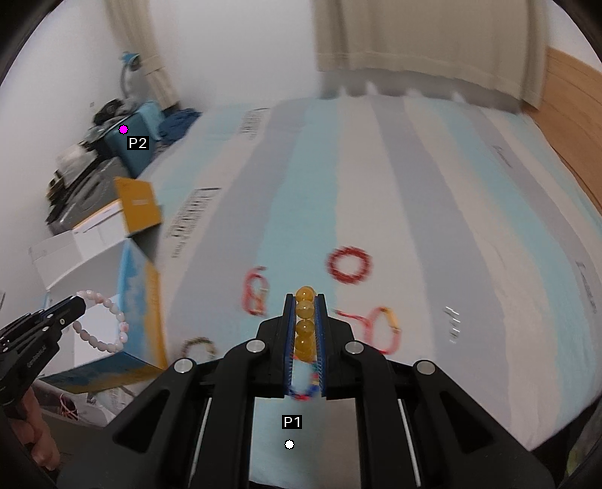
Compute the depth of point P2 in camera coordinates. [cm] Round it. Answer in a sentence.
From the viewpoint of this photo, point P2 is 73 cm away.
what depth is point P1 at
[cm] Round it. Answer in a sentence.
Relative to the camera, point P1 sits at a depth of 22 cm.
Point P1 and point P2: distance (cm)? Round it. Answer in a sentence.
Between point P1 and point P2, the distance is 127 cm.
